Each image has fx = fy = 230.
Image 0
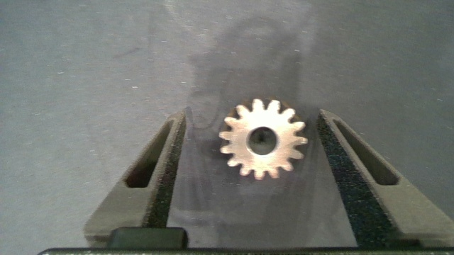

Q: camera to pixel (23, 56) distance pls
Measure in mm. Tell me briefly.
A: The camera is separated from pixel (23, 56) by 138 millimetres.
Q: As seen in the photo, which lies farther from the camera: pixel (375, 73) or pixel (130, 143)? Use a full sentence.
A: When pixel (375, 73) and pixel (130, 143) are compared by camera distance, the farther is pixel (130, 143).
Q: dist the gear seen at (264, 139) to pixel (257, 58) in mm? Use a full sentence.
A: As the crow flies, the gear seen at (264, 139) to pixel (257, 58) is 45 millimetres.
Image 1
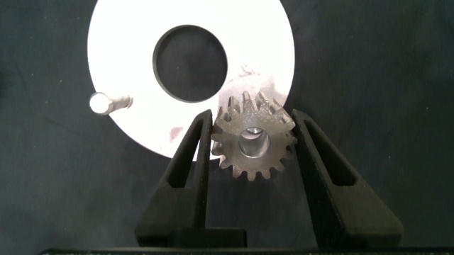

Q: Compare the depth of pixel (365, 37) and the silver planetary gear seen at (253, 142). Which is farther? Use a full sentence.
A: In this photo, of pixel (365, 37) and the silver planetary gear seen at (253, 142), the more distant one is pixel (365, 37).
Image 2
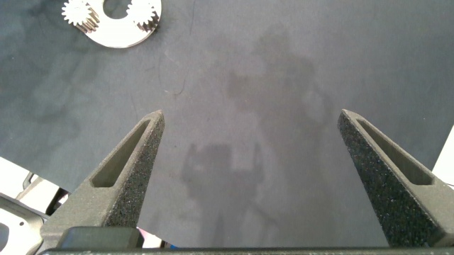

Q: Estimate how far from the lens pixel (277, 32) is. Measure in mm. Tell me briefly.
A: The camera sees pixel (277, 32) at a depth of 393 millimetres.
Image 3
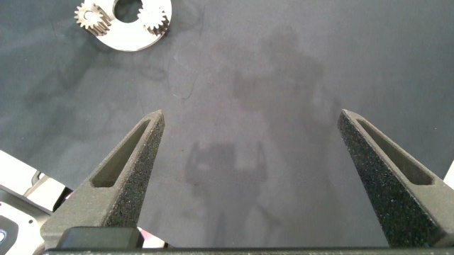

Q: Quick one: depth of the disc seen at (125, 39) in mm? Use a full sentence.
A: Relative to the camera, the disc seen at (125, 39) sits at a depth of 371 millimetres.
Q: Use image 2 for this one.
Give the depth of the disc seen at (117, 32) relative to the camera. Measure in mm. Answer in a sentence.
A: The distance between the camera and the disc seen at (117, 32) comes out to 369 millimetres.
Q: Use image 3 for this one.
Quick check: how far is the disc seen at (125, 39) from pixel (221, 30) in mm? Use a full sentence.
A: The real-world distance between the disc seen at (125, 39) and pixel (221, 30) is approximately 158 millimetres.
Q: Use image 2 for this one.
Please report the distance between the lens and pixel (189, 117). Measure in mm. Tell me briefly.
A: From the lens, pixel (189, 117) is about 378 millimetres away.
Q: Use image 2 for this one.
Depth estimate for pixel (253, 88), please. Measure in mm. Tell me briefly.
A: Looking through the camera, pixel (253, 88) is about 387 millimetres away.
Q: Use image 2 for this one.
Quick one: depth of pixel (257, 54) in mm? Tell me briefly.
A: The depth of pixel (257, 54) is 389 millimetres.
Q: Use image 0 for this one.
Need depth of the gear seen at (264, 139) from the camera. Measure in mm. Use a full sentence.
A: The gear seen at (264, 139) is at a depth of 122 millimetres.
